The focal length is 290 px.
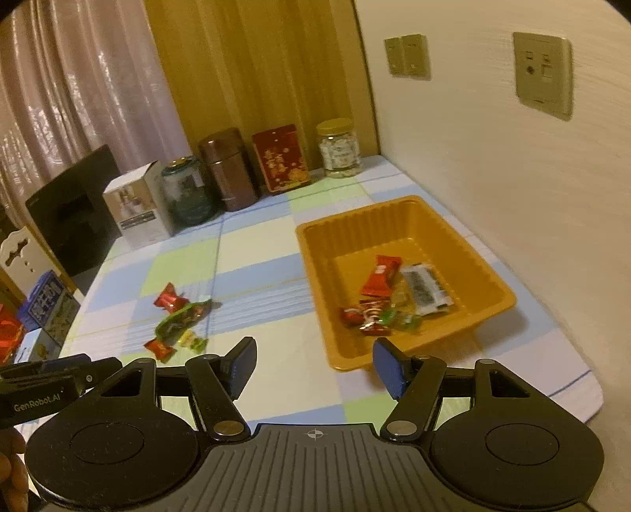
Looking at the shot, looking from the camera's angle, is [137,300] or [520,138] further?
[137,300]

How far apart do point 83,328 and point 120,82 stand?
138.8 centimetres

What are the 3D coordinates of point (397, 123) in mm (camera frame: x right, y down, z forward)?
(199, -356, 617)

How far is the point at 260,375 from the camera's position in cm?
35.1

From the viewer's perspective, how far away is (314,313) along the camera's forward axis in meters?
0.409

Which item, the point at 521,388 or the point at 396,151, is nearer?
the point at 521,388

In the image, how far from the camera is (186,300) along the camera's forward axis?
47.4 centimetres

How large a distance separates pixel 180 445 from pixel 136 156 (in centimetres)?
175.4

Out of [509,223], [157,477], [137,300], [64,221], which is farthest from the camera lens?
[64,221]

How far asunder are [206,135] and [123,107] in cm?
105.0

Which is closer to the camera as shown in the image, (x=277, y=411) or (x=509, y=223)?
(x=277, y=411)

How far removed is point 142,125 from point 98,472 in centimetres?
174.5

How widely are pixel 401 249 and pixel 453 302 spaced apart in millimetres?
138

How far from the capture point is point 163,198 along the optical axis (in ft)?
2.180

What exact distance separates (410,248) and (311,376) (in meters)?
0.261

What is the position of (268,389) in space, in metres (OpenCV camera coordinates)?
(-0.054, 0.140, 0.332)

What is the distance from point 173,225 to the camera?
70.3cm

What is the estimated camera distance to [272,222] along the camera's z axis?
629 millimetres

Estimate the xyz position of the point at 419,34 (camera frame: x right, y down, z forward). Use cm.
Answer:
(18.1, -40.8, 35.7)

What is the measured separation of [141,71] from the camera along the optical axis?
1.081 m

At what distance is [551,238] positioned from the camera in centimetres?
27.5

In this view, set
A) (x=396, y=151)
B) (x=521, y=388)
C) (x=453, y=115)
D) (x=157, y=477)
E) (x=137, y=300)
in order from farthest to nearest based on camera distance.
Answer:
1. (x=396, y=151)
2. (x=137, y=300)
3. (x=453, y=115)
4. (x=521, y=388)
5. (x=157, y=477)

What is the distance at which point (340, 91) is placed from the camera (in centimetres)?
66.7
